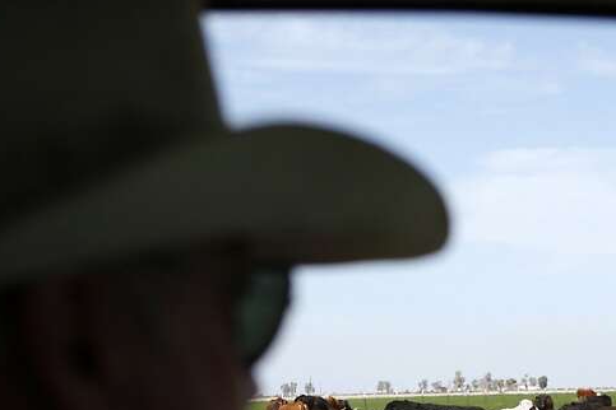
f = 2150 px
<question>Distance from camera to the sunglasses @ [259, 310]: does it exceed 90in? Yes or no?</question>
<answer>no</answer>
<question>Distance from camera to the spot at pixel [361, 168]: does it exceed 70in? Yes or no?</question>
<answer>no</answer>
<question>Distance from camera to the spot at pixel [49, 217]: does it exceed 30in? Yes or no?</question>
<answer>yes</answer>
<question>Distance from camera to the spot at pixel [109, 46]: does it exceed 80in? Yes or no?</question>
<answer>no</answer>
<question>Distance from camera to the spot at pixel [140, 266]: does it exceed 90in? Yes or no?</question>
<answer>no</answer>
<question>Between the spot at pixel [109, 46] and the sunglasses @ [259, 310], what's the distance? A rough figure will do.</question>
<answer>Around 15cm.</answer>
